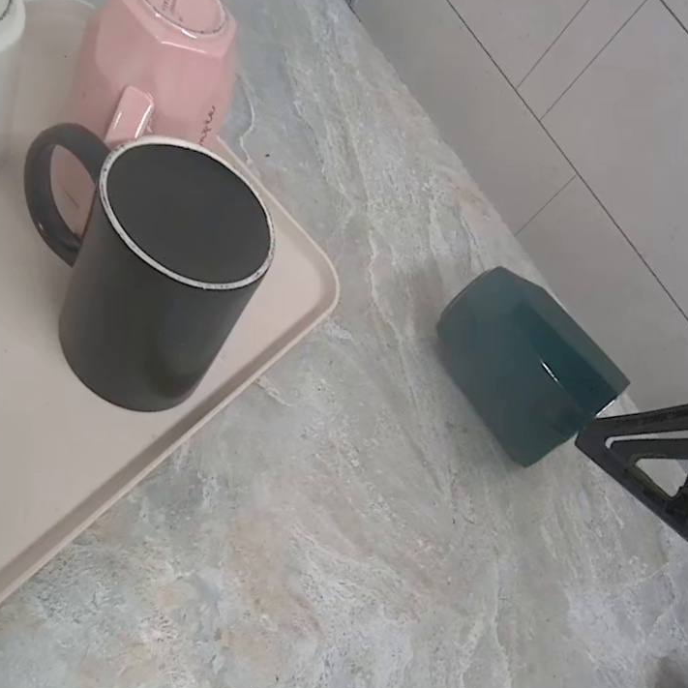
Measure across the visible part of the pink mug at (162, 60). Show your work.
Physical size ≈ 7.3 cm
Edge pixels: (83, 39), (233, 80)
Apparent size = √((233 − 83)² + (80 − 39)²) = 156 px
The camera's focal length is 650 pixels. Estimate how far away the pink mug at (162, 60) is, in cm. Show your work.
Distance from the camera = focal length × physical size / apparent size = 650 × 7.3 / 156 = 30.4 cm
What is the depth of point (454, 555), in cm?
39.5
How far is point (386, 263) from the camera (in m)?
0.487
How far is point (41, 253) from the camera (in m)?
0.349
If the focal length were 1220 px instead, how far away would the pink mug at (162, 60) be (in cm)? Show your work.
Distance from the camera = focal length × physical size / apparent size = 1220 × 7.3 / 156 = 57.1 cm
